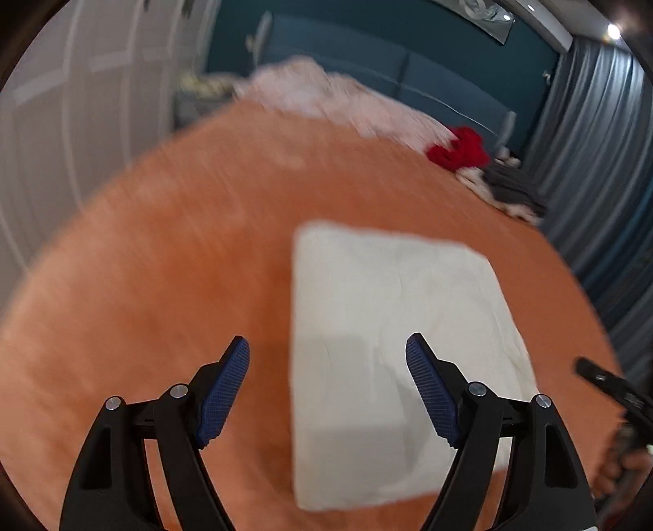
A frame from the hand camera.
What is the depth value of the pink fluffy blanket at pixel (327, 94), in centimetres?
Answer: It's about 103.2 cm away.
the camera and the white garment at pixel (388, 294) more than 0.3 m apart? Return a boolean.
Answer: false
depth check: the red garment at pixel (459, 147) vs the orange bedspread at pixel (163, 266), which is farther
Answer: The red garment, I'd say.
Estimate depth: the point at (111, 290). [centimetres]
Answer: Roughly 23.8 cm.
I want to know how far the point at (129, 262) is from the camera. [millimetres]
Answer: That's 274 mm.
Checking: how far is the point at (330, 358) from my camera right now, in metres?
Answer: Close to 0.196 m.
